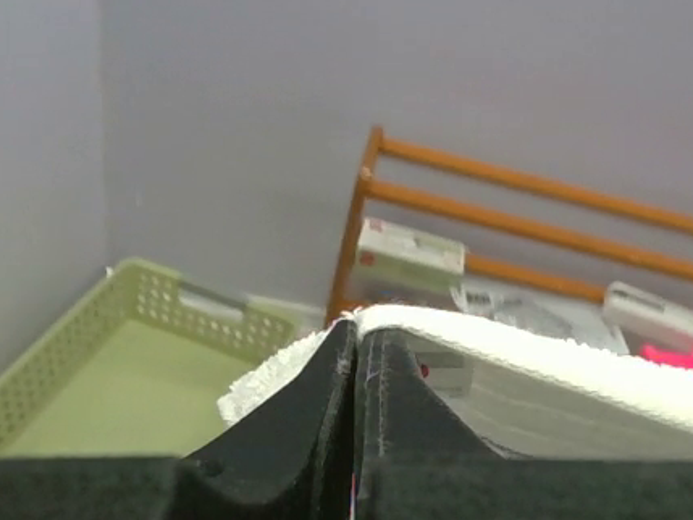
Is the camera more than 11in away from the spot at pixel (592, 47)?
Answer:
yes
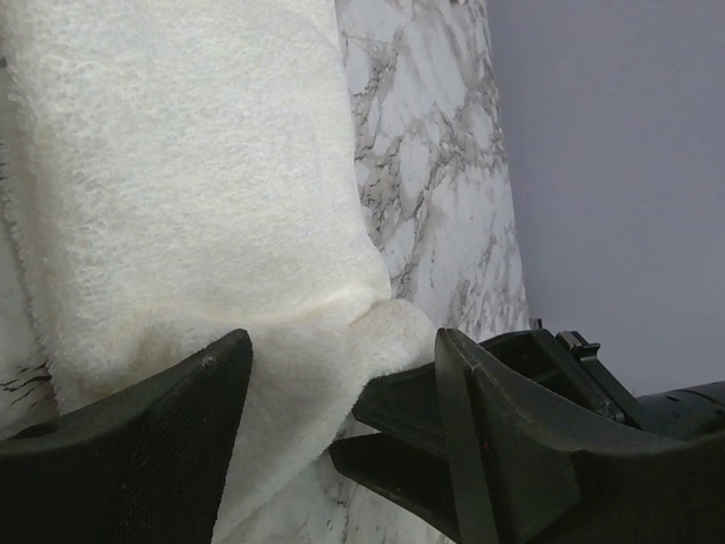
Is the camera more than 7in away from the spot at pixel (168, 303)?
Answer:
no
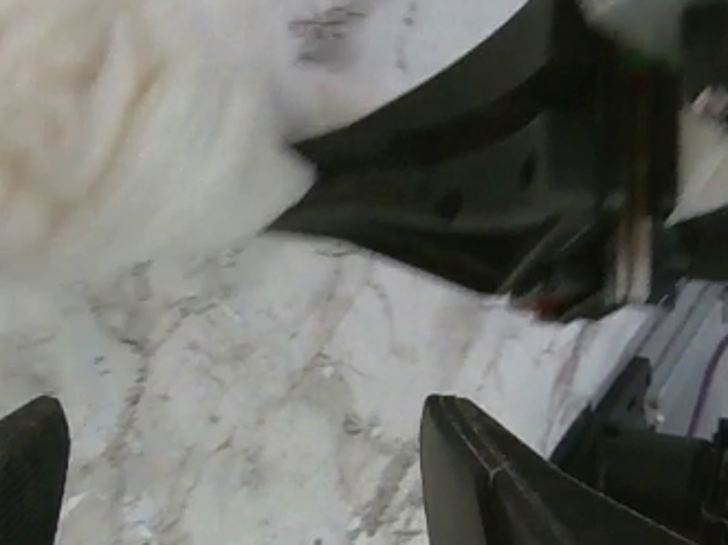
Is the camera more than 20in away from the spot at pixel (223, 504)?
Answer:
no
